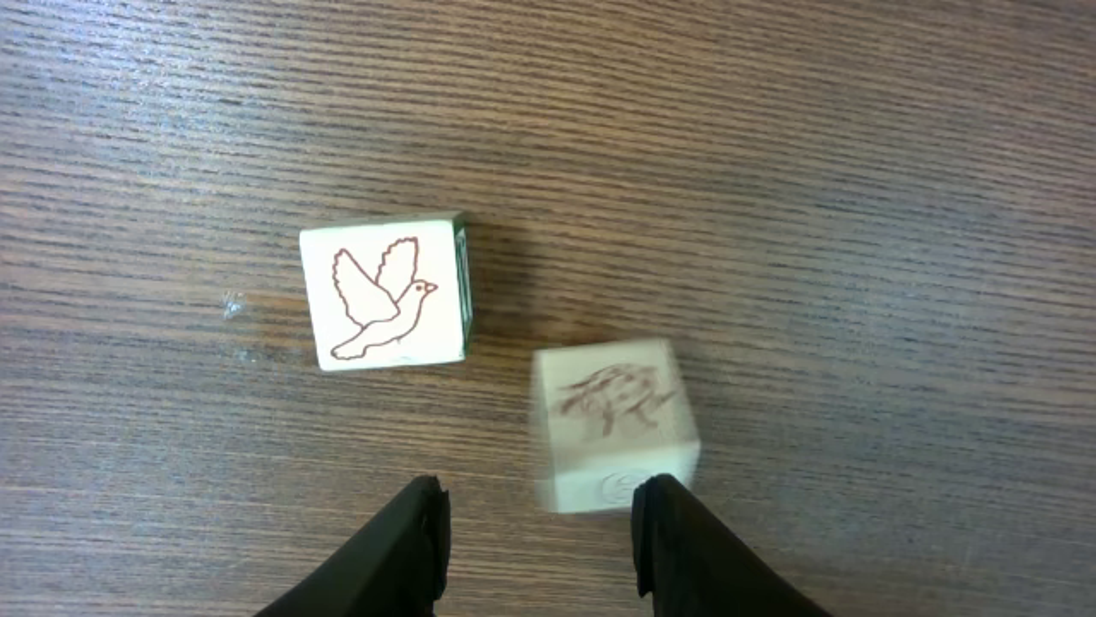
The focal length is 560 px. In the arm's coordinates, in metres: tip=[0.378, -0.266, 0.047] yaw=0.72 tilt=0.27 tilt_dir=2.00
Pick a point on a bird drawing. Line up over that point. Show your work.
Bird drawing: pixel (384, 295)
Where the gripper would land: (536, 433)
Offset right in the picture ≈ -0.031 m
Offset up in the picture ≈ 0.033 m
Picture right, in the arm's axes = (cos(yaw), sin(yaw)) = (cos(0.72), sin(0.72)) = (0.752, 0.659)
Picture up, in the arm's axes = (-sin(yaw), cos(yaw)) = (-0.659, 0.752)
Move = offset right × picture right + offset up × picture up = -0.031 × (0.752, 0.659) + 0.033 × (-0.659, 0.752) = (-0.045, 0.004) m
New position = tip + move = (0.378, -0.266) + (-0.045, 0.004) = (0.333, -0.262) m
Length of the move = √((-0.045)² + 0.004²) = 0.045 m
Already lined up (within 0.02 m)? 0.045 ≥ 0.02, so no
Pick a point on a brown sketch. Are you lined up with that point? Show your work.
Brown sketch: pixel (608, 420)
Where the gripper would land: (536, 433)
Offset right in the picture ≈ 0.016 m
Offset up in the picture ≈ 0.003 m
Picture right, in the arm's axes = (cos(yaw), sin(yaw)) = (cos(0.72), sin(0.72)) = (0.752, 0.659)
Picture up, in the arm's axes = (-sin(yaw), cos(yaw)) = (-0.659, 0.752)
Move = offset right × picture right + offset up × picture up = 0.016 × (0.752, 0.659) + 0.003 × (-0.659, 0.752) = (0.010, 0.013) m
New position = tip + move = (0.378, -0.266) + (0.010, 0.013) = (0.388, -0.253) m
Length of the move = √(0.010² + 0.013²) = 0.016 m
Lined up (within 0.02 m)? 0.016 < 0.02, so yes
